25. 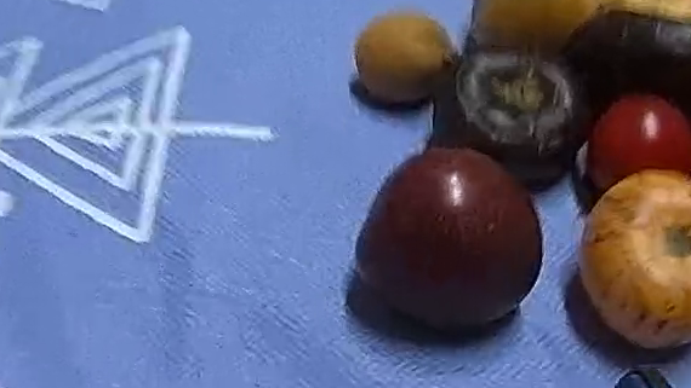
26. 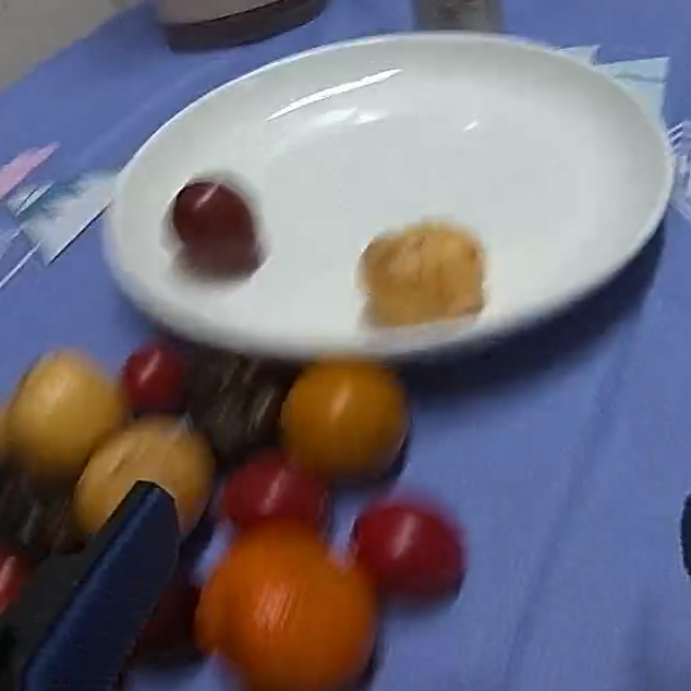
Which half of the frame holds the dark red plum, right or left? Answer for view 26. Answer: left
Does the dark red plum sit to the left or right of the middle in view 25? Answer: right
